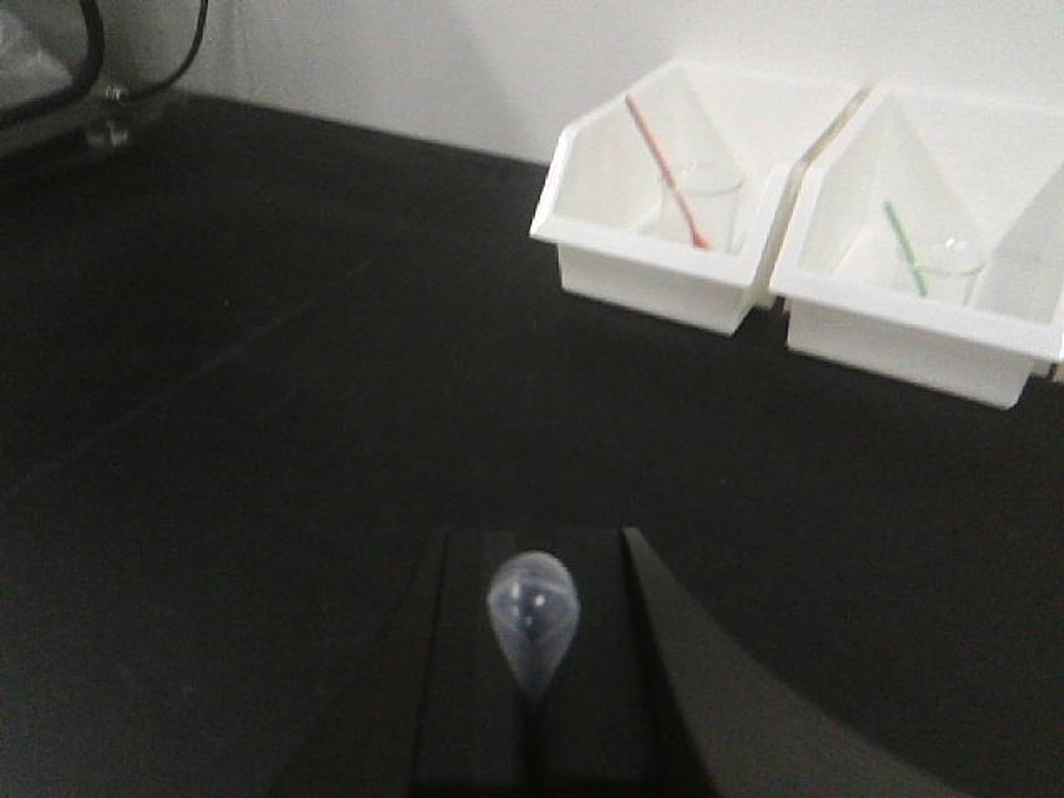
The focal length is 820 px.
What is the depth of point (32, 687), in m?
0.336
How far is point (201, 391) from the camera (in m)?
0.498
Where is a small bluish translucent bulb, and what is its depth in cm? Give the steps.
Location: (532, 620)
Edges: (514, 555), (557, 670)
Apparent size = √((557 − 514)² + (670 − 555)²) = 123 px
Real size ≈ 1.5 cm
Distance from the camera = focal length × real size ÷ apparent size = 820 × 1.5 ÷ 123 = 10.0 cm
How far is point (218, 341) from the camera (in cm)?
54.4
